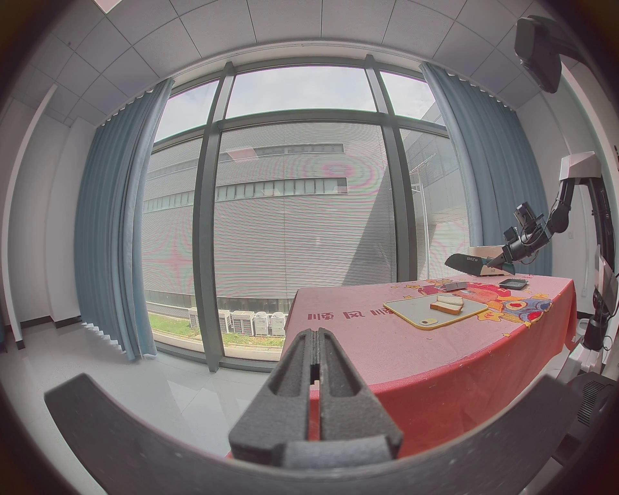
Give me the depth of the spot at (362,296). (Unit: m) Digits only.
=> 0.105
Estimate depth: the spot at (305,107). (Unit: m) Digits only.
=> 0.227
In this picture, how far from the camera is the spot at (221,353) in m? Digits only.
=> 0.219
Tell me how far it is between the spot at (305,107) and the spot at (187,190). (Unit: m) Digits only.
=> 0.232
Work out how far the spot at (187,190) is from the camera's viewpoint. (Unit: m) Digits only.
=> 0.221
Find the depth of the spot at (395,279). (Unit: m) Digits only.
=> 0.282
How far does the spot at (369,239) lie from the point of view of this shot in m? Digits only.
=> 0.229
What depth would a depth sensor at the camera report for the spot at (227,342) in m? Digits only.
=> 0.228
